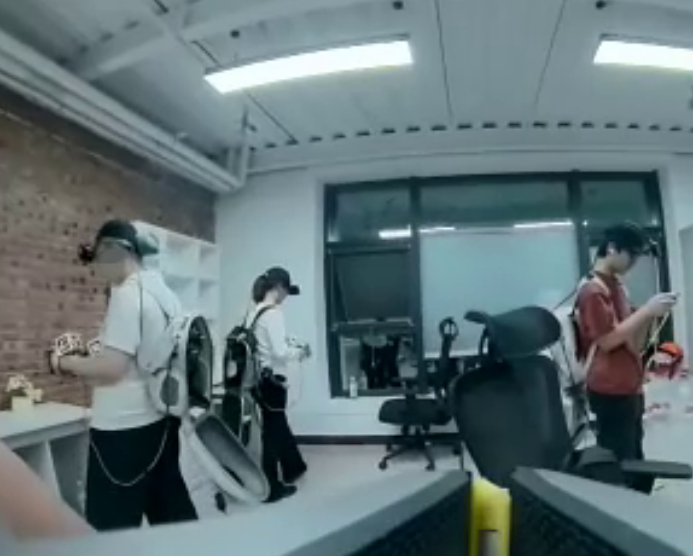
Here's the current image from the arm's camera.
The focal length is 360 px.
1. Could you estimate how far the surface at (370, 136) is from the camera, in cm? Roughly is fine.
345
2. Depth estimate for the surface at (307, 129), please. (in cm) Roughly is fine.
339
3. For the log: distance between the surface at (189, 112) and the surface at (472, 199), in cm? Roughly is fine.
268
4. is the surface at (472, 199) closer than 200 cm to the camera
no
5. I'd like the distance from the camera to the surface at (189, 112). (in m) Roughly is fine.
3.07
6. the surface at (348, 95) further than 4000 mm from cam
no
